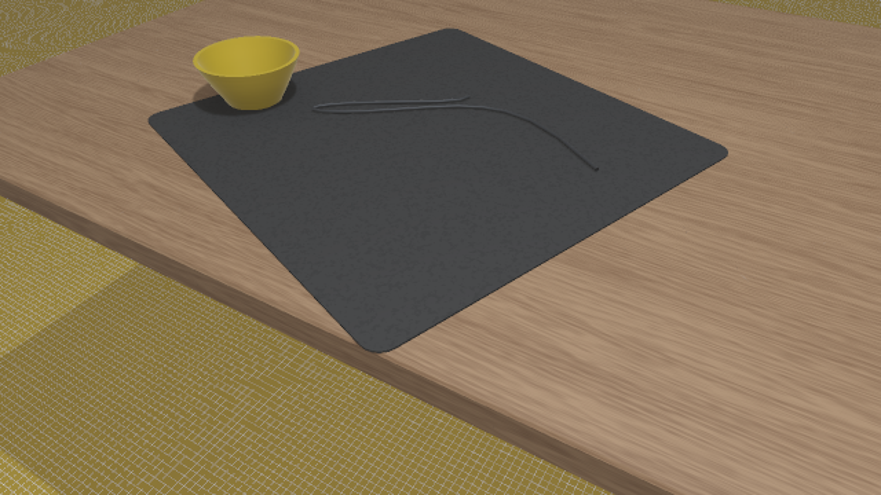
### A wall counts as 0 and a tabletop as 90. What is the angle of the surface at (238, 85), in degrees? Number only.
26

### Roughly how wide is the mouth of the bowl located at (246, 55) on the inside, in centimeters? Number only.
10

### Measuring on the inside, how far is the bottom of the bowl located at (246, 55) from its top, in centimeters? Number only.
4

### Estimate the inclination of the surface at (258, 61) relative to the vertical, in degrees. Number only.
28

